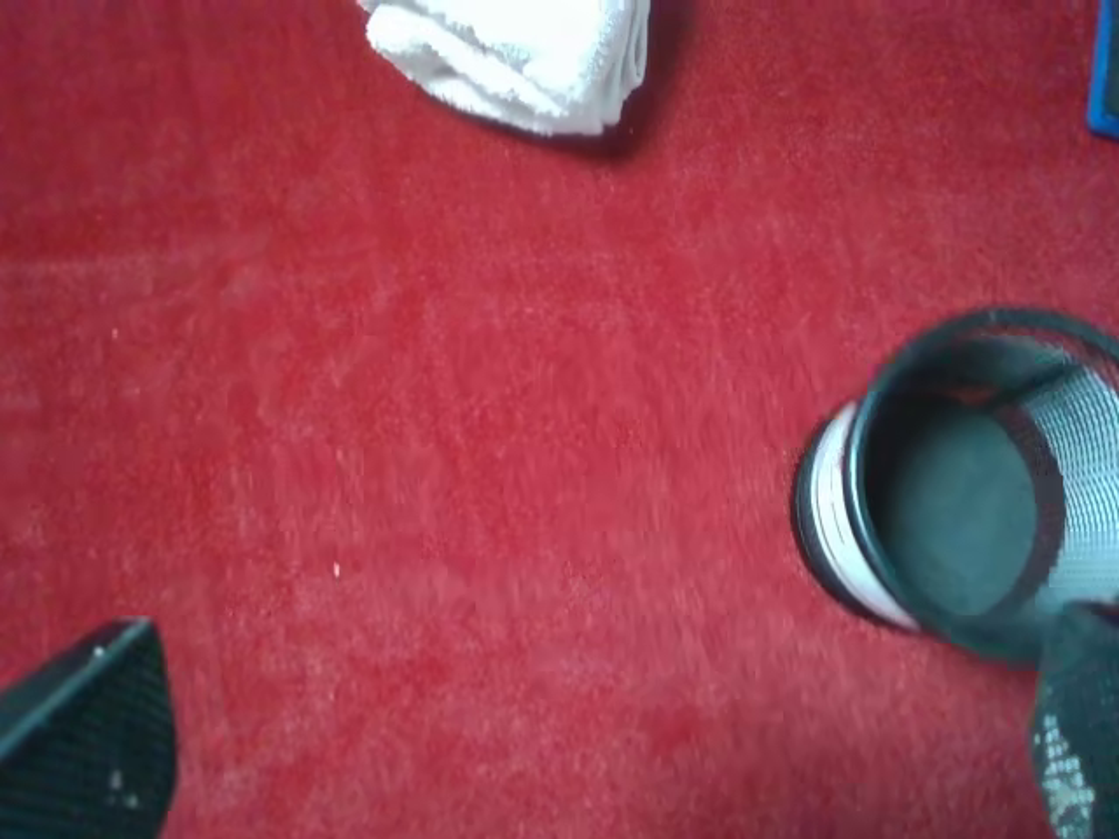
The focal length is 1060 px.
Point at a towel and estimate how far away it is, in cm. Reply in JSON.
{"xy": [530, 65], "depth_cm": 32.1}
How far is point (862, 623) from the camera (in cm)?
33.7
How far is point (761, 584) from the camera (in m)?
0.34
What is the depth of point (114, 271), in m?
0.38
